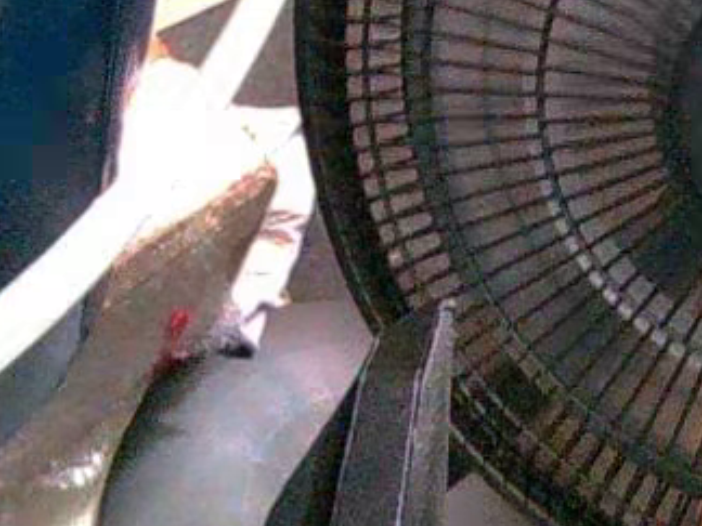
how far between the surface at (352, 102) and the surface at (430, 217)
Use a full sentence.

The surface at (430, 217) lies at a distance from the surface at (352, 102) of about 4.9cm.

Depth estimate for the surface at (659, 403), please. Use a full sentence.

The z-distance from the camera to the surface at (659, 403) is 28.9cm.

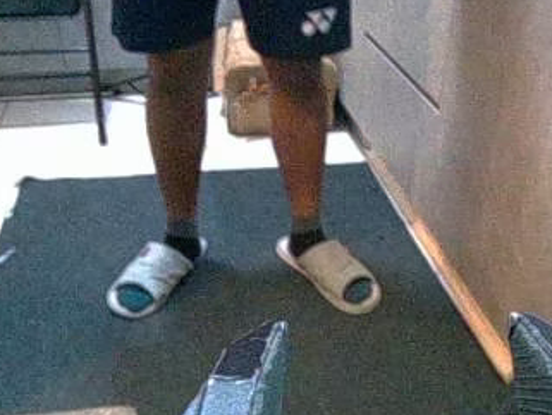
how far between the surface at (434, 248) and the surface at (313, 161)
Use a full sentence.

The surface at (313, 161) lies at a distance from the surface at (434, 248) of about 31.3cm.

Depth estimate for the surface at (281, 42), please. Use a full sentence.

The z-distance from the camera to the surface at (281, 42) is 110.0cm.

